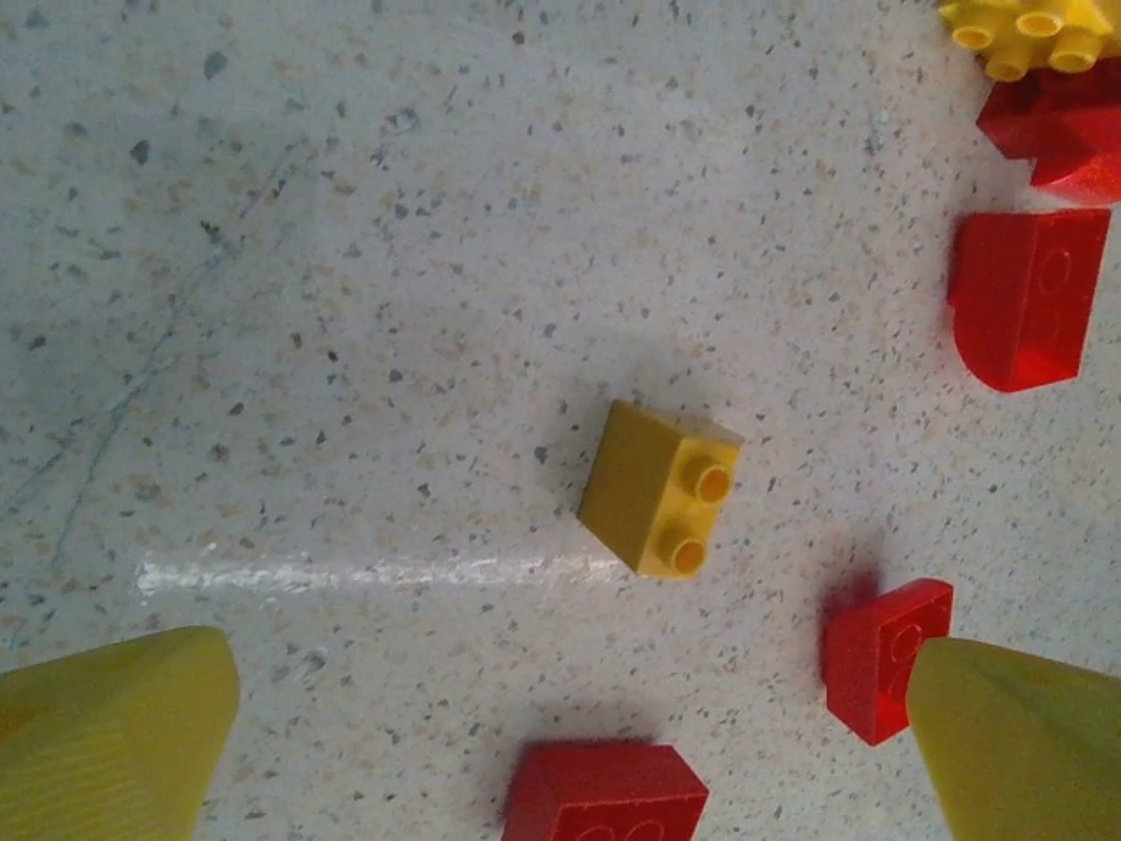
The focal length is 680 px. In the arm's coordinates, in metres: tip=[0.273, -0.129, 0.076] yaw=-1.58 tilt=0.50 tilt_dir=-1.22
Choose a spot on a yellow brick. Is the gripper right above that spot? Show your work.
Yellow brick: at (662, 487)
Going straight down, the gripper lands at: (435, 495)
Offset right in the image ~ 0.040 m
Offset up in the image ~ 0.005 m
Image right, in the arm's axes = (cos(yaw), sin(yaw)) = (cos(-1.58), sin(-1.58)) = (-0.009, -1.000)
Image up, in the arm's axes = (-sin(yaw), cos(yaw)) = (1.000, -0.009)
Move = offset right * image right + offset up * image up = 0.040 * (-0.009, -1.000) + 0.005 * (1.000, -0.009) = (0.005, -0.040) m
Goal = tip + move = (0.273, -0.129) + (0.005, -0.040) = (0.278, -0.169) m
Distance to move = sqrt(0.005**2 + (-0.040)**2) = 0.040 m
Lined up (within 0.02 m)? 0.040 >= 0.02, so no
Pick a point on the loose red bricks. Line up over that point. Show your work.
Loose red bricks: at (885, 657)
Going straight down, the gripper lands at: (435, 495)
Offset right in the image ~ 0.127 m
Offset up in the image ~ -0.069 m
Image right, in the arm's axes = (cos(yaw), sin(yaw)) = (cos(-1.58), sin(-1.58)) = (-0.009, -1.000)
Image up, in the arm's axes = (-sin(yaw), cos(yaw)) = (1.000, -0.009)
Move = offset right * image right + offset up * image up = 0.127 * (-0.009, -1.000) + (-0.069) * (1.000, -0.009) = (-0.070, -0.126) m
Goal = tip + move = (0.273, -0.129) + (-0.070, -0.126) = (0.203, -0.255) m
Distance to move = sqrt((-0.070)**2 + (-0.126)**2) = 0.144 m
Lined up already (within 0.02 m)? 0.144 >= 0.02, so no
